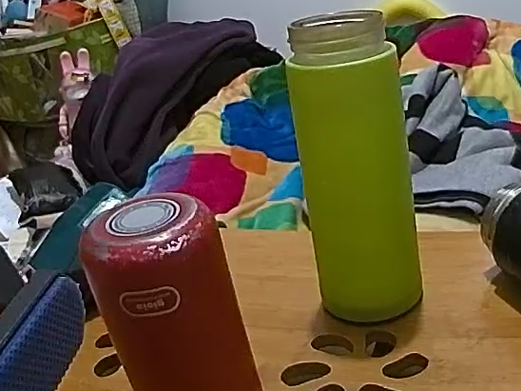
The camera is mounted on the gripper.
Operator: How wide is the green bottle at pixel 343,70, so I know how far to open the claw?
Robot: 6.1 centimeters.
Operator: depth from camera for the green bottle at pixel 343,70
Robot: 29.9 centimeters.
